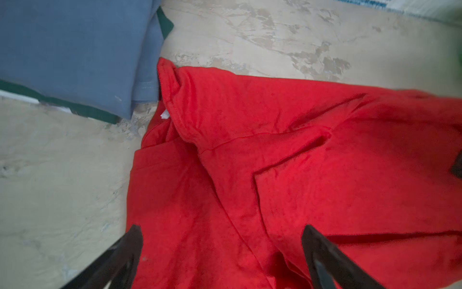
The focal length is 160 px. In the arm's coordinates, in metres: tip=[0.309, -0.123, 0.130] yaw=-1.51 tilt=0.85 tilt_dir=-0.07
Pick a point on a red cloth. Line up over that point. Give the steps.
Red cloth: pixel (270, 155)
Where the gripper would land: (208, 220)
Error right in the picture ≈ 0.087 m
Error up in the picture ≈ 0.078 m
Picture right, in the arm's axes = (cos(yaw), sin(yaw)) = (cos(-1.51), sin(-1.51)) = (0.061, -0.998)
Picture up, in the arm's axes = (-sin(yaw), cos(yaw)) = (0.998, 0.061)
Move = error right · picture right + error up · picture up = 0.087 · (0.061, -0.998) + 0.078 · (0.998, 0.061) = (0.083, -0.082) m
New position = tip + move = (0.309, -0.123) + (0.083, -0.082) = (0.392, -0.205) m
Distance to move = √(0.083² + (-0.082)²) = 0.117 m
Lined up to begin with (within 0.02 m)? 0.117 ≥ 0.02, so no
